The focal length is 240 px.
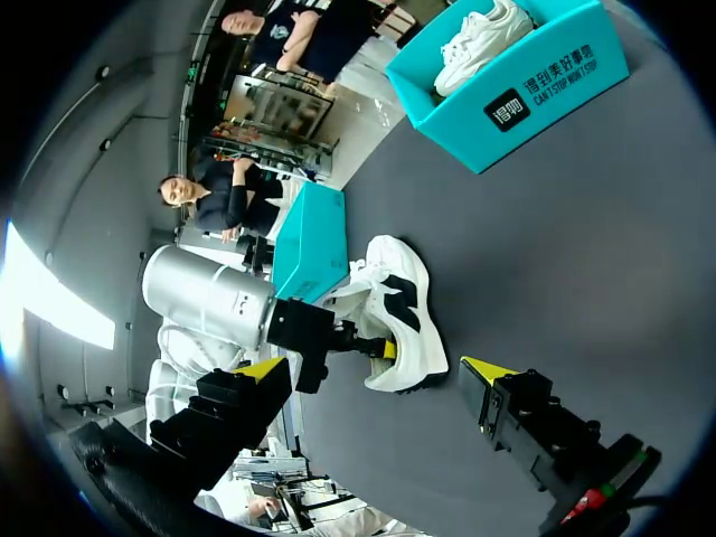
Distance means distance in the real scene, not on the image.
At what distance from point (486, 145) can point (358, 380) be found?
0.543 metres

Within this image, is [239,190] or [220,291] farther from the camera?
[239,190]

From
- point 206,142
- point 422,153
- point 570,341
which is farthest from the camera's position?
point 206,142

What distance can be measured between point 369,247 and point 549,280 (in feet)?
1.079

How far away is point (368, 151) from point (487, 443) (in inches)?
106.47

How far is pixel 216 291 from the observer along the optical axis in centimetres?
23.2

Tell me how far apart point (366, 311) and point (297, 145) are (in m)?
3.592

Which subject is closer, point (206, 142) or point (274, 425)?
point (274, 425)

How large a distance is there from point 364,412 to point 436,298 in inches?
12.99

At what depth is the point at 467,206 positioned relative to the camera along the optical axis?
1.132 ft

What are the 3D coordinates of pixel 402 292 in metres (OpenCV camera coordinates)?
(0.042, 0.027, 0.366)

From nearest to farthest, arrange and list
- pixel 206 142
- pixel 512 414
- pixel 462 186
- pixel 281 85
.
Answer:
pixel 512 414 < pixel 462 186 < pixel 206 142 < pixel 281 85

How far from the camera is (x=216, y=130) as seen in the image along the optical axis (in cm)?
224.5

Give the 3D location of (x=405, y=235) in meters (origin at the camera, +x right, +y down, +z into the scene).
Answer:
(0.060, -0.079, 0.461)

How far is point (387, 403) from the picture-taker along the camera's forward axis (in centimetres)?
42.8

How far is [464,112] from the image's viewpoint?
8.79 inches

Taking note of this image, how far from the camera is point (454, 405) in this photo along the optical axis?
1.001 ft

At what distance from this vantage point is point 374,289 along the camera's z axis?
0.362 meters

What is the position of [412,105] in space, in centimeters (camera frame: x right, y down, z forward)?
(5.5, -25.3, 28.2)

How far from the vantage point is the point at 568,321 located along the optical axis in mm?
197

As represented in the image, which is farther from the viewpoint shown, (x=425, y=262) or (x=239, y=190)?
(x=239, y=190)

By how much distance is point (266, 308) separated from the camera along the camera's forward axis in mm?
254

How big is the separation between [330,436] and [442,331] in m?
0.554
